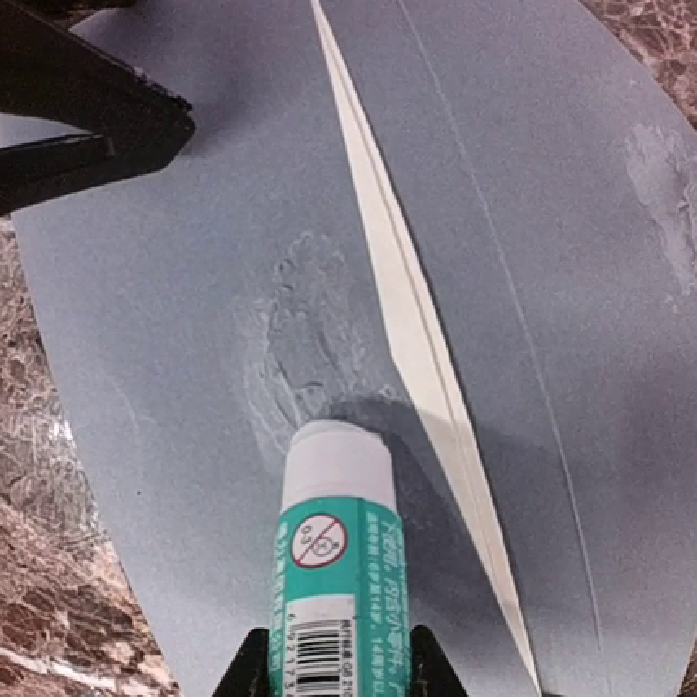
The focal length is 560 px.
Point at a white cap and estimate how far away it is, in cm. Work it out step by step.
Location: (336, 460)
Endpoints: (285, 465), (391, 465)
Size in pixels = 391 − 285 = 106 px
True size ≈ 1.9 cm
Depth = focal length × true size ÷ size in pixels = 560 × 1.9 ÷ 106 = 10.0 cm
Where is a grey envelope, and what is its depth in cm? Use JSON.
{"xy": [206, 289], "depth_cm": 11.9}
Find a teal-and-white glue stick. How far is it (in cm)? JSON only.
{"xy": [339, 642], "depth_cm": 7.1}
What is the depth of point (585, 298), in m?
0.11
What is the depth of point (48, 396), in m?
0.13
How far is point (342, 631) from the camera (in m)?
0.07
